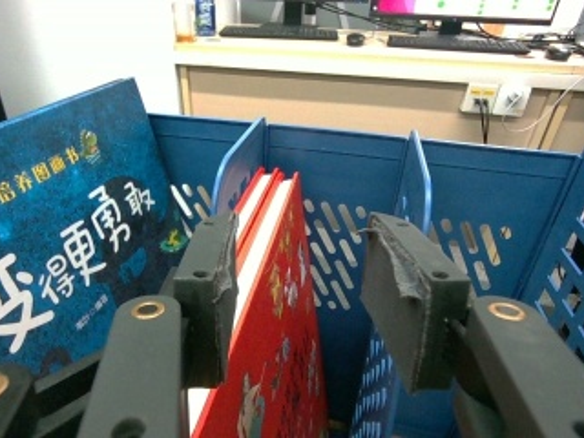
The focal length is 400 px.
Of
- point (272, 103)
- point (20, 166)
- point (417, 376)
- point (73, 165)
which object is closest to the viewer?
point (417, 376)

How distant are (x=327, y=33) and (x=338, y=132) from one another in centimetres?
138.8

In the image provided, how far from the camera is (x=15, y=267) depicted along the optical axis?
145 mm

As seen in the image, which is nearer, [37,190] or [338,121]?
[37,190]

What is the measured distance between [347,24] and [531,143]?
895 millimetres

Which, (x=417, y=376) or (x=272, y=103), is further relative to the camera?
(x=272, y=103)

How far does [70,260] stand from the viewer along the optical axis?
170 millimetres

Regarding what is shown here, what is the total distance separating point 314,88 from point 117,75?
704mm

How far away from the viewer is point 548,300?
23.6cm

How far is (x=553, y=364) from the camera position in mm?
57

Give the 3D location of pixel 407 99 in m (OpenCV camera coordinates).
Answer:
(0.361, -0.375, 1.266)

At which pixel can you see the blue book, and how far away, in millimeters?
(19, 274), 146 millimeters

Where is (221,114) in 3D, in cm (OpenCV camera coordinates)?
(-25.4, -37.7, 140.8)

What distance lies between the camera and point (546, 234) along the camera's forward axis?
225 mm

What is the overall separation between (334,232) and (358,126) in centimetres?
114.4

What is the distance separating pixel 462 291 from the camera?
0.240ft

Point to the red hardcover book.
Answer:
(278, 364)

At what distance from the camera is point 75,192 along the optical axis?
0.174m

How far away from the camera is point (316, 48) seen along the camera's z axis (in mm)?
1336
